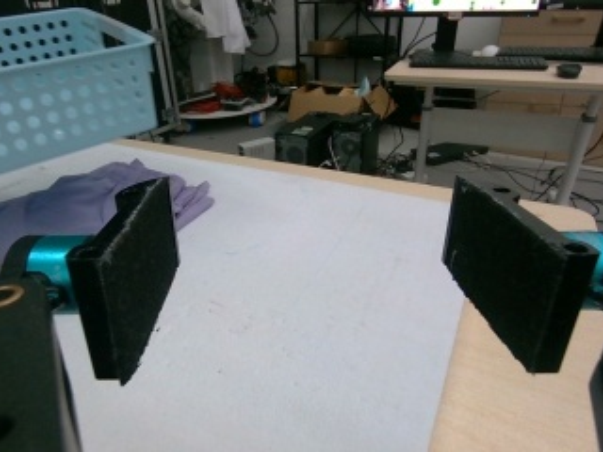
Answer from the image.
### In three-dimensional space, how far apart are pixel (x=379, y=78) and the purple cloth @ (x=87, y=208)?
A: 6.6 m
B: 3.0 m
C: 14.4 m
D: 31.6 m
B

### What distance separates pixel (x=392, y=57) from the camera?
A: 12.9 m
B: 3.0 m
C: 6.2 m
B

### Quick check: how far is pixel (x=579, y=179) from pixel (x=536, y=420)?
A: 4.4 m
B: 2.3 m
B

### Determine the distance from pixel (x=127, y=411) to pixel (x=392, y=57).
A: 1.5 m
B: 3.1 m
B

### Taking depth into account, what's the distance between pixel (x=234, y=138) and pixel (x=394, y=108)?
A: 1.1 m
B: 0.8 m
A

